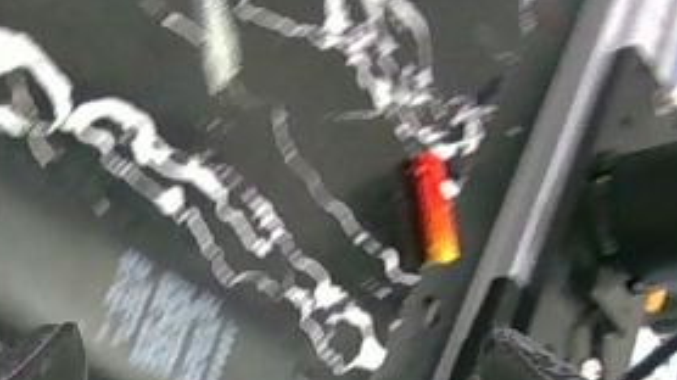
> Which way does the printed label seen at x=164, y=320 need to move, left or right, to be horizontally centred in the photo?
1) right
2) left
1
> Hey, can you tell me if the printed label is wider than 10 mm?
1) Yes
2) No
1
